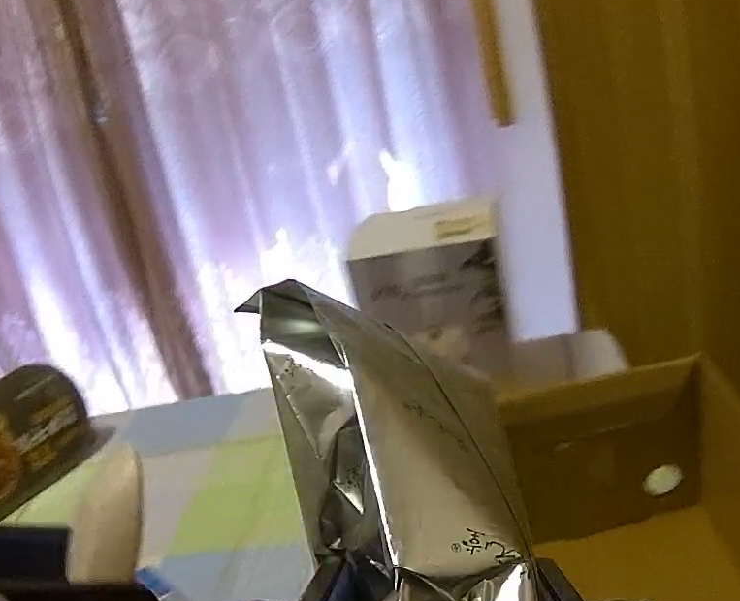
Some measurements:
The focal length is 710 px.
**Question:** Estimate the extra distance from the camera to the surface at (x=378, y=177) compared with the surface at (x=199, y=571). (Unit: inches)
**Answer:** 40.0 in.

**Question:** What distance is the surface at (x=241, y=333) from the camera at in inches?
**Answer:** 67.7 in.

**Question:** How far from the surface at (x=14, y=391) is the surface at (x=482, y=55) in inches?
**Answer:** 31.9 in.

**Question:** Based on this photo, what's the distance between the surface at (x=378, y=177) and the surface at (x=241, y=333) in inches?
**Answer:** 19.4 in.

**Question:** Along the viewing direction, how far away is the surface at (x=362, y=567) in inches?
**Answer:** 4.4 in.

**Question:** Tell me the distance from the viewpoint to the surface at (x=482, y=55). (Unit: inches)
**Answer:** 42.5 in.

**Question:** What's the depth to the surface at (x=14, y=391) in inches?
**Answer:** 29.1 in.

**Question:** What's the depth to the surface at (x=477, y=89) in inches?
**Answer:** 58.7 in.

